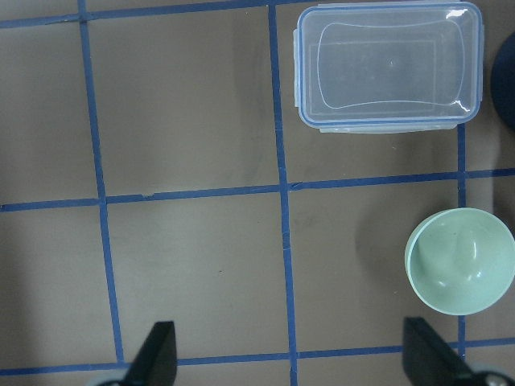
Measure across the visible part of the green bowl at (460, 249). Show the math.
Real span: about 13.3 cm
Edge pixels: (459, 208), (459, 314)
Apparent span = 314 - 208 = 106 px
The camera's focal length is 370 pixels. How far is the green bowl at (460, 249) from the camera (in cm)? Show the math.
Distance from the camera = focal length * real span / apparent span = 370 * 13.3 / 106 = 46.4 cm
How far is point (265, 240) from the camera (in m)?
0.51
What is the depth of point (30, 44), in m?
0.48
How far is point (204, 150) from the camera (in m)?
0.50
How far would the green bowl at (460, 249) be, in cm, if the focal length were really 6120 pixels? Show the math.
Distance from the camera = focal length * real span / apparent span = 6120 * 13.3 / 106 = 767.9 cm
